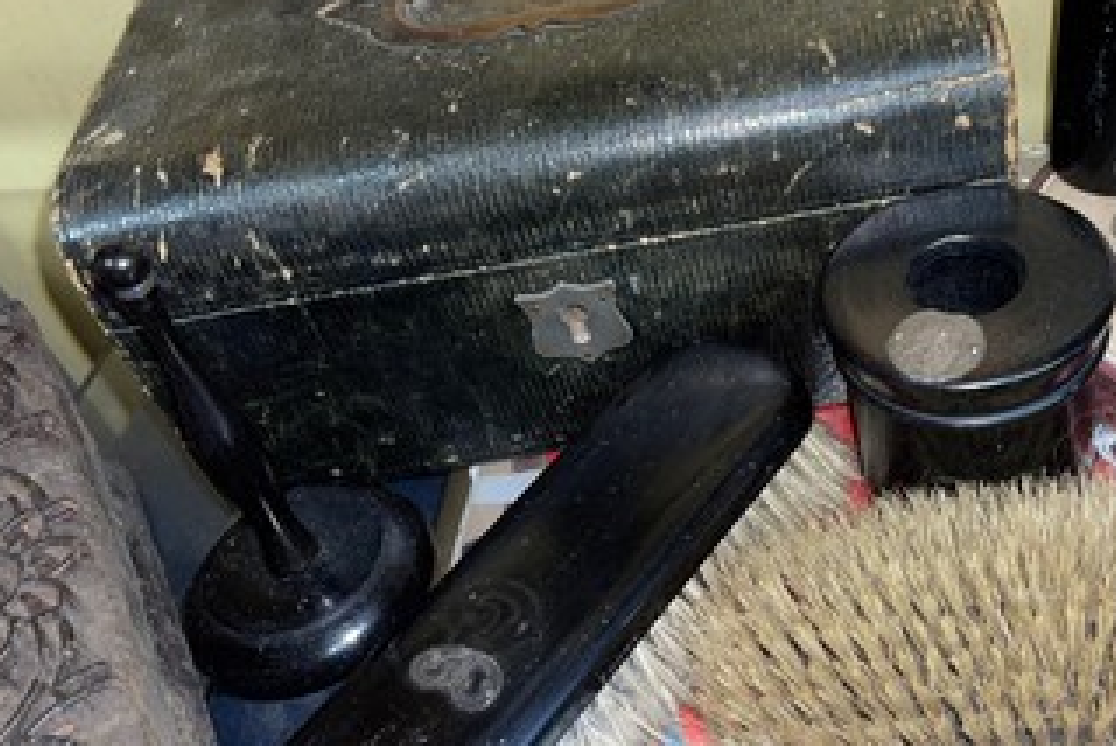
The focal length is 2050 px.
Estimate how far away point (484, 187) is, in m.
0.44
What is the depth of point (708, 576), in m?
0.46
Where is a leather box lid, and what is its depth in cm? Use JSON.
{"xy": [547, 71], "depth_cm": 45.0}
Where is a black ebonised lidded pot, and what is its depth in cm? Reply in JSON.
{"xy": [967, 334], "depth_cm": 41.5}
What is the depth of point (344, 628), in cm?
46.2
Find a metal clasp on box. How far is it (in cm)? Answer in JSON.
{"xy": [575, 320], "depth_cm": 47.0}
